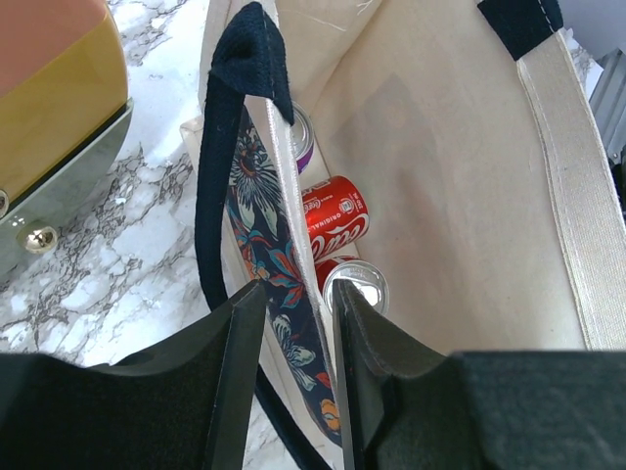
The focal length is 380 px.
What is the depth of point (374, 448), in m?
0.07
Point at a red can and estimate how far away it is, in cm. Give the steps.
Location: (335, 210)
Endpoints: (318, 183), (346, 245)
Apparent size = √((346 − 318)² + (245 − 183)²) = 68 px
Actual size ≈ 6.0 cm
Depth = focal length × actual size ÷ apparent size = 380 × 6.0 ÷ 68 = 33.5 cm
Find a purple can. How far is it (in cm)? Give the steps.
Location: (303, 141)
Endpoints: (300, 107), (305, 167)
Apparent size = √((305 − 300)² + (167 − 107)²) = 60 px
Actual size ≈ 4.5 cm
Depth = focal length × actual size ÷ apparent size = 380 × 4.5 ÷ 60 = 28.5 cm
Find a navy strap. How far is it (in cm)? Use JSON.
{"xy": [522, 23], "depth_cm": 20.6}
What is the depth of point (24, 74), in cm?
17.5
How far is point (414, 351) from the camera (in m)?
0.08
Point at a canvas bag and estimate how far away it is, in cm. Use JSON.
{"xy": [457, 121], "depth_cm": 26.4}
